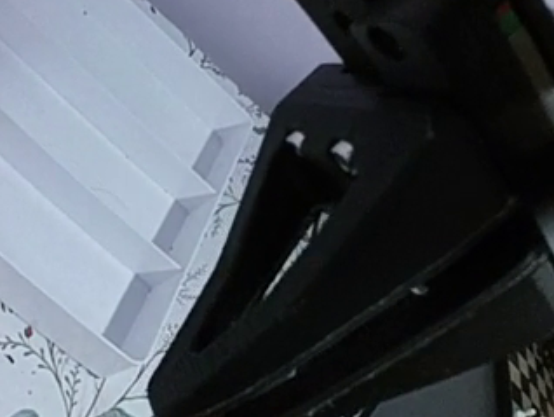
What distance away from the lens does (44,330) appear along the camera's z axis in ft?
0.991

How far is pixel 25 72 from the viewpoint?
0.380m

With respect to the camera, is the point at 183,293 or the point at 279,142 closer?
the point at 279,142

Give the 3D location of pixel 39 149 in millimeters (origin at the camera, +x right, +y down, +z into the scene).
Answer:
(-140, -34, 330)

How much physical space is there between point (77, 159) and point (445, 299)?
32.7 centimetres

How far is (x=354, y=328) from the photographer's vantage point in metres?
0.104

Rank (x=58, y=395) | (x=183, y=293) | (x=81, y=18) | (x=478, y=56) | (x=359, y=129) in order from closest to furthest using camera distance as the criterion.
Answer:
1. (x=478, y=56)
2. (x=359, y=129)
3. (x=58, y=395)
4. (x=183, y=293)
5. (x=81, y=18)

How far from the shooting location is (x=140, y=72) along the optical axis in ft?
1.561

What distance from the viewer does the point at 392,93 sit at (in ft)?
0.364

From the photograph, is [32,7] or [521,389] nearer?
[32,7]

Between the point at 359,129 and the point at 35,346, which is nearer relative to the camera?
the point at 359,129

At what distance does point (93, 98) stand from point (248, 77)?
251 millimetres

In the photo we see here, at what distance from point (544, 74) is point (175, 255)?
31.1 cm

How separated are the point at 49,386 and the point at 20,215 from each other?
4.04 inches

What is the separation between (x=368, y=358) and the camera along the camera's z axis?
4.24 inches

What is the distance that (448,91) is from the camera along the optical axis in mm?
92

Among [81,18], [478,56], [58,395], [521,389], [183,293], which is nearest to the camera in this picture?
[478,56]

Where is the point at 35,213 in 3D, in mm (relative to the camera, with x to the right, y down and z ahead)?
(-145, 4, 338)

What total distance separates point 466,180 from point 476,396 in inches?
25.02

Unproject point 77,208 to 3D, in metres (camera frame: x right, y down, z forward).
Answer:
(-0.122, 0.001, 0.350)

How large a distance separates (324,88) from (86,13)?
386 millimetres

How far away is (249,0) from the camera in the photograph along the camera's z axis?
0.582 metres

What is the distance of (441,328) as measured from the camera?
0.345ft
